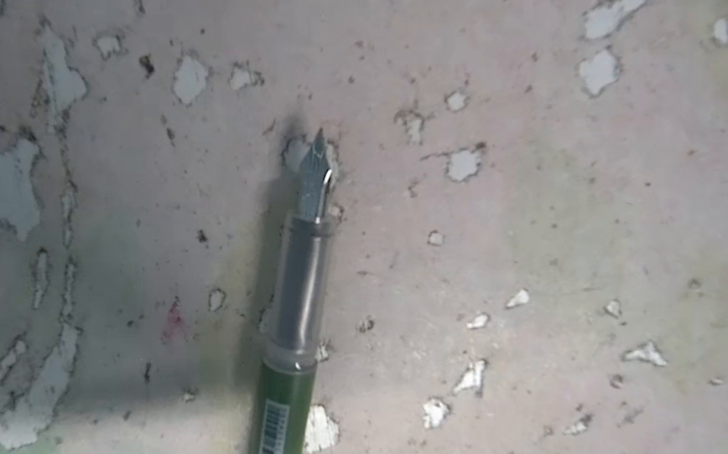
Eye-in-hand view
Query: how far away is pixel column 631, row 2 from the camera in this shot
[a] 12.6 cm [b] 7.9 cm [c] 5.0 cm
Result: [a]
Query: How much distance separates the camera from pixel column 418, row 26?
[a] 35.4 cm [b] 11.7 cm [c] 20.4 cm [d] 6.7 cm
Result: [b]
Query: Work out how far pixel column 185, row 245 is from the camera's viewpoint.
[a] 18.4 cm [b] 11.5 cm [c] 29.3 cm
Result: [b]
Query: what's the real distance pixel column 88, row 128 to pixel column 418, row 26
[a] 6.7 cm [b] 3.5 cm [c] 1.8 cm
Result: [a]
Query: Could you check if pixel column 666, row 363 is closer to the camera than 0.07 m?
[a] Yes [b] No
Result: [b]
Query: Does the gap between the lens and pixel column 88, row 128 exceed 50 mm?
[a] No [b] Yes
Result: [b]
